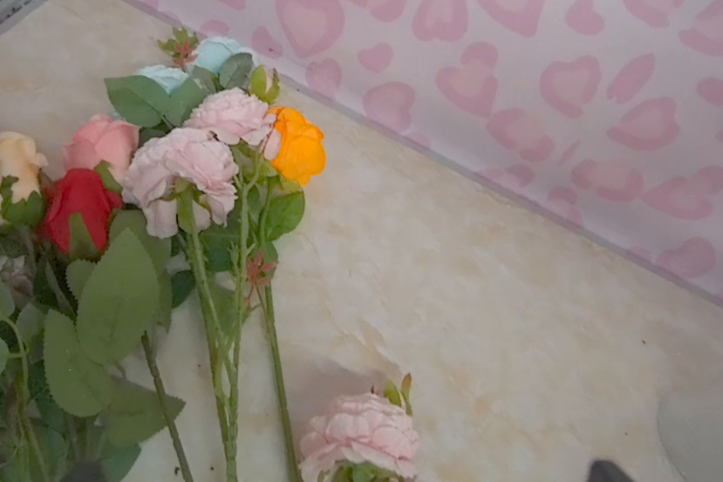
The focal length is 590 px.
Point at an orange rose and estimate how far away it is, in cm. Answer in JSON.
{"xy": [297, 144], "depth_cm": 48.9}
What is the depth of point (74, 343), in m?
0.317
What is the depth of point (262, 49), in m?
0.635
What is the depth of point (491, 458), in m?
0.420
